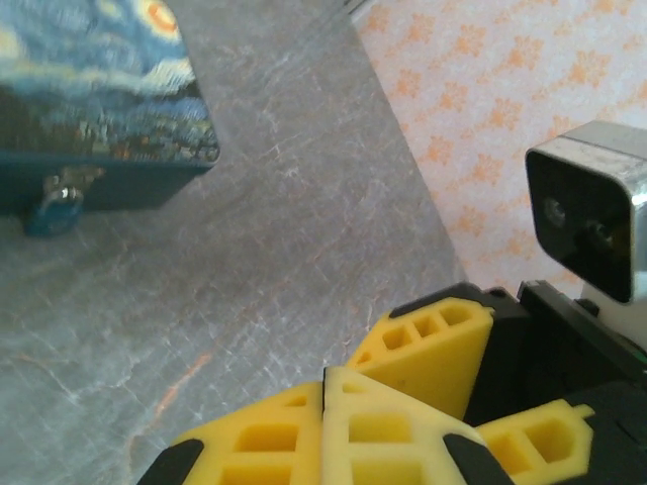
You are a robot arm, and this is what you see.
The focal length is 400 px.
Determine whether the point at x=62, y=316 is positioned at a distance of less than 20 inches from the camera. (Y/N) Y.
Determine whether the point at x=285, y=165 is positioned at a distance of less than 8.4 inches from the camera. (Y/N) N.
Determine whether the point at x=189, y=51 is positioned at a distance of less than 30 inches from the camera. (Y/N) Y.
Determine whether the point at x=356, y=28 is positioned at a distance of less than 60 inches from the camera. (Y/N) Y.
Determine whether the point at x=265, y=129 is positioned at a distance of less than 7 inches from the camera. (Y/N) N.
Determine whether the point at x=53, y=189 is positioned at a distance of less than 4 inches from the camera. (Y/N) N.
